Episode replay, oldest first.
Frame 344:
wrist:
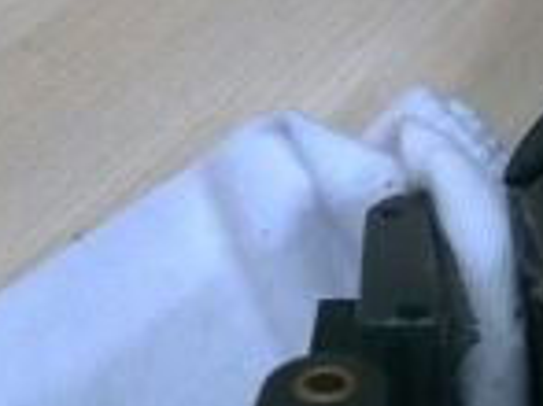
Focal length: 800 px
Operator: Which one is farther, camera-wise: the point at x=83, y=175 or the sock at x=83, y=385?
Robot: point at x=83, y=175
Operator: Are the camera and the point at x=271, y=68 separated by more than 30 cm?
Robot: no
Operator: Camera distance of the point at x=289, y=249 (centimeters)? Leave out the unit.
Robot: 10.8
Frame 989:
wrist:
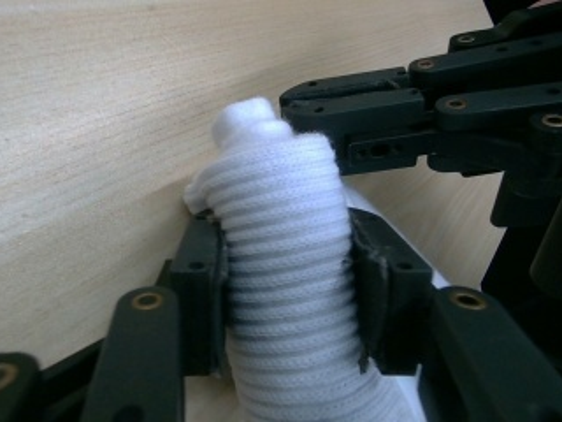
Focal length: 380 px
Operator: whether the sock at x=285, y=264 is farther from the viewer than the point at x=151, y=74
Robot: no
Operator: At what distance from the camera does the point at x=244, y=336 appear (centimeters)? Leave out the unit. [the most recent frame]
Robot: 8.0
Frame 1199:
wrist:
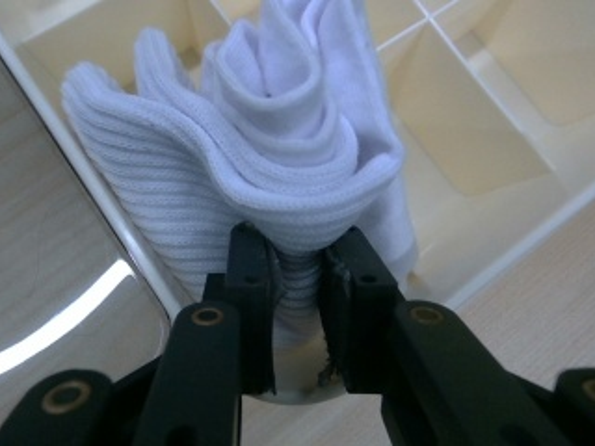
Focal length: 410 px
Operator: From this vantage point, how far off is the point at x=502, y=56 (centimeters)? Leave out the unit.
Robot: 19.0
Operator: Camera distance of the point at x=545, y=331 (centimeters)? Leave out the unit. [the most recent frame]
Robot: 18.1
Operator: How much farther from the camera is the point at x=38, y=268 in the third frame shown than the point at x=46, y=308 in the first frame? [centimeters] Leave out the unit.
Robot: 4.0
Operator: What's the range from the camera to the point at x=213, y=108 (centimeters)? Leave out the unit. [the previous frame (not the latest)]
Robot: 13.3
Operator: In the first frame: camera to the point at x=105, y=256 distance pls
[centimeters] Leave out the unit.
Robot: 11.9
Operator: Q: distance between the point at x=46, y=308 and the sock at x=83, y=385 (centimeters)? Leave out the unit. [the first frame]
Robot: 1.5
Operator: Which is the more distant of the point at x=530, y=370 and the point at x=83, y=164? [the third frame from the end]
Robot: point at x=83, y=164
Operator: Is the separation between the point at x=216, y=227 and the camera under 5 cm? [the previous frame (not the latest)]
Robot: no
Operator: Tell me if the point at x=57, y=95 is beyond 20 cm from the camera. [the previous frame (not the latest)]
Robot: no
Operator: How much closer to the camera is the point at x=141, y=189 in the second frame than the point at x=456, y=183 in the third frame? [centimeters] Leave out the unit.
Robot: 7.0
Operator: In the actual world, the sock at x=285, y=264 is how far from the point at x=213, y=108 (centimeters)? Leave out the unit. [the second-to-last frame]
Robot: 7.7
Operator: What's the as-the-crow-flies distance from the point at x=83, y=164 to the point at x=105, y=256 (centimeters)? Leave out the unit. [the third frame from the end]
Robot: 2.8
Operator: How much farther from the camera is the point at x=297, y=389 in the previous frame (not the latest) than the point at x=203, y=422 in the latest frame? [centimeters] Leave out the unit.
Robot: 3.1
